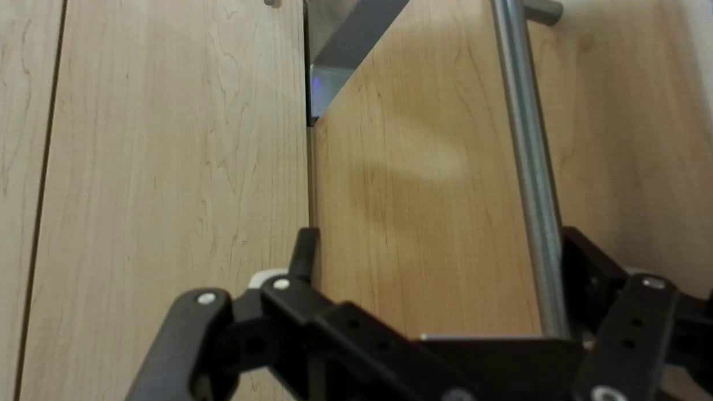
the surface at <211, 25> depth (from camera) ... 0.48 m.
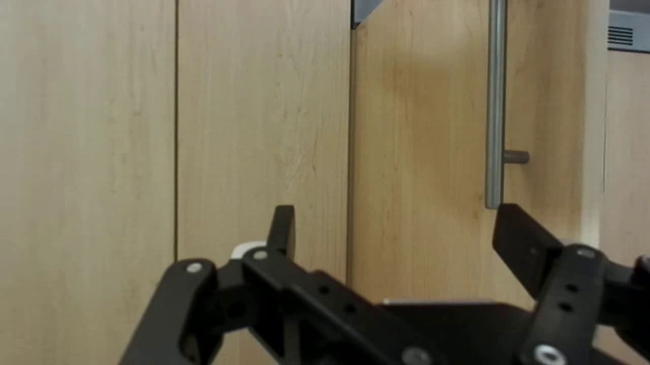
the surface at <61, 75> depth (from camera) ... 0.49 m.
